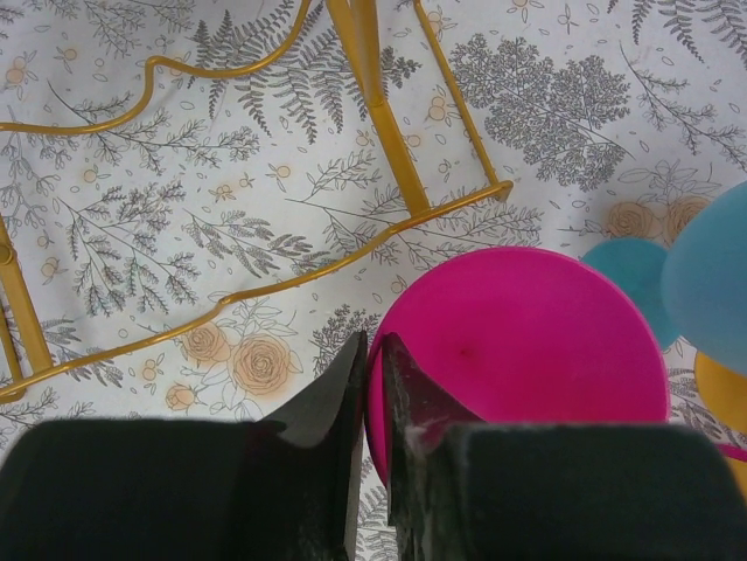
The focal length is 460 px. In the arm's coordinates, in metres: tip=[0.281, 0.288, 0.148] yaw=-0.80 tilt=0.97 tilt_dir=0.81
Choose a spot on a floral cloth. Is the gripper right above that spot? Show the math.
Floral cloth: at (245, 181)
Going straight down, the gripper lands at: (393, 337)
Error right in the picture ≈ -0.098 m
Error up in the picture ≈ 0.103 m
Picture right, in the arm's axes = (cos(yaw), sin(yaw)) = (cos(-0.80), sin(-0.80)) = (0.697, -0.717)
Picture up, in the arm's axes = (-sin(yaw), cos(yaw)) = (0.717, 0.697)
Move = error right × picture right + error up × picture up = -0.098 × (0.697, -0.717) + 0.103 × (0.717, 0.697) = (0.006, 0.142) m
Goal = tip + move = (0.281, 0.288) + (0.006, 0.142) = (0.287, 0.430) m
Distance to move = √(0.006² + 0.142²) = 0.142 m
Lined up (within 0.02 m)? 0.142 ≥ 0.02, so no
